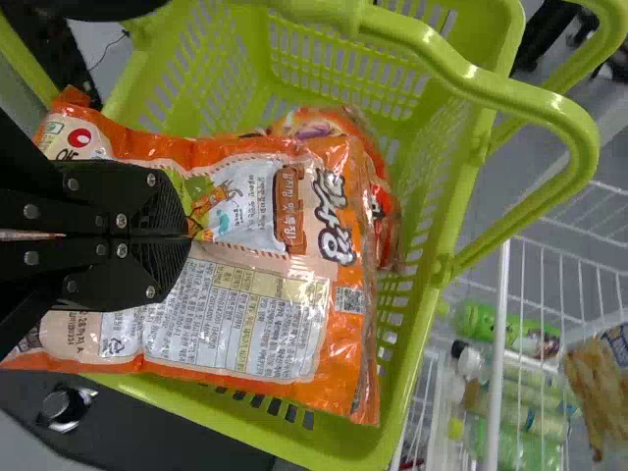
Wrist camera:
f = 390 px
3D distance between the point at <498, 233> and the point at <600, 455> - 31.0 centimeters
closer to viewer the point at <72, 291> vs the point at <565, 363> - the point at <72, 291>
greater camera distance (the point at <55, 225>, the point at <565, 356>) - the point at <565, 356>
